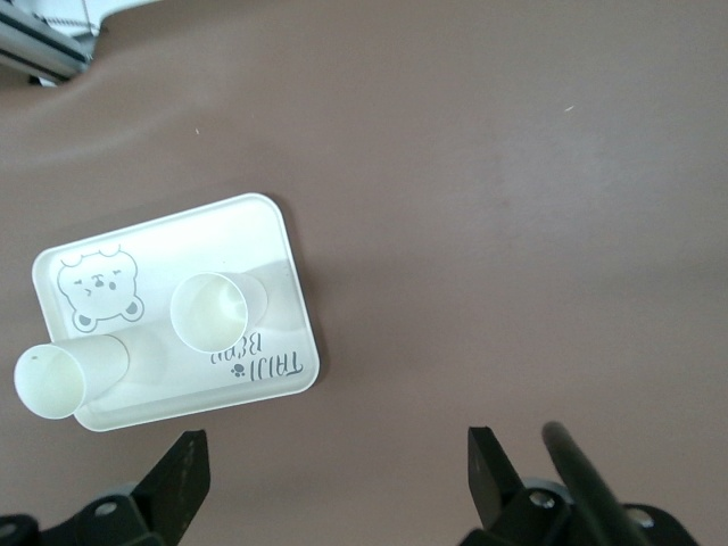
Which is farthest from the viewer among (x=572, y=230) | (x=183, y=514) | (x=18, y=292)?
(x=18, y=292)

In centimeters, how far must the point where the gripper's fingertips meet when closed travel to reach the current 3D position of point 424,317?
31.0

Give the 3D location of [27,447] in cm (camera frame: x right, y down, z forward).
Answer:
(-42.3, 21.6, 54.4)

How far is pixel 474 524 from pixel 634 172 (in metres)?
0.404

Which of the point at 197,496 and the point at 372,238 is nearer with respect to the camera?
the point at 197,496

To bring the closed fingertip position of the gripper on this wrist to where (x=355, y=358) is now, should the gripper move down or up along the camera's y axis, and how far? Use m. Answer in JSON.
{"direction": "down", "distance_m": 0.032}

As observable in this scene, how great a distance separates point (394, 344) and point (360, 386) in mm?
61

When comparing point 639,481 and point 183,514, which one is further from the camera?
point 639,481

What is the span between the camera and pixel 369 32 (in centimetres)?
44.3

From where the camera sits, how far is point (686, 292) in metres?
0.429

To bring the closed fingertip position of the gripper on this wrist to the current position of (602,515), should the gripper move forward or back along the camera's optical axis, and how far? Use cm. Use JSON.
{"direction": "back", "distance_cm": 6.8}

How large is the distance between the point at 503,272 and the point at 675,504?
0.981 ft

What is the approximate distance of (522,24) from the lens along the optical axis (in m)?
0.423

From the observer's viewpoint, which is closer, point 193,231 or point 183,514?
point 183,514

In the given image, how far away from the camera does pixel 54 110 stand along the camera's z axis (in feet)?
1.623

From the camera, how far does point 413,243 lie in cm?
45.9

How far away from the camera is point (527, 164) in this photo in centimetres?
43.7

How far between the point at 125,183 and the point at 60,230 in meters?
0.100

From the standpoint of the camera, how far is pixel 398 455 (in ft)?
1.586

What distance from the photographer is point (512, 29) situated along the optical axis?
42.5 centimetres

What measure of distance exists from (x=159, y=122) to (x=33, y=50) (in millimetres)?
121

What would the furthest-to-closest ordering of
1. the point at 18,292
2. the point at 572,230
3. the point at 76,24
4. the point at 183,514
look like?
the point at 18,292 → the point at 76,24 → the point at 572,230 → the point at 183,514

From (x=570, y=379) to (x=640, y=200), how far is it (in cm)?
19.1

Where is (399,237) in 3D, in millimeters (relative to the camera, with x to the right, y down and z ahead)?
(34, -39, 460)

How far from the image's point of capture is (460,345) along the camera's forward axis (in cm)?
46.3

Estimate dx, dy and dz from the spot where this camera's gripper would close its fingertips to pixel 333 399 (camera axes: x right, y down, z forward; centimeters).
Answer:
(-2.6, 7.8, 32.3)

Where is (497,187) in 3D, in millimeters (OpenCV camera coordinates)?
(132, -88, 442)
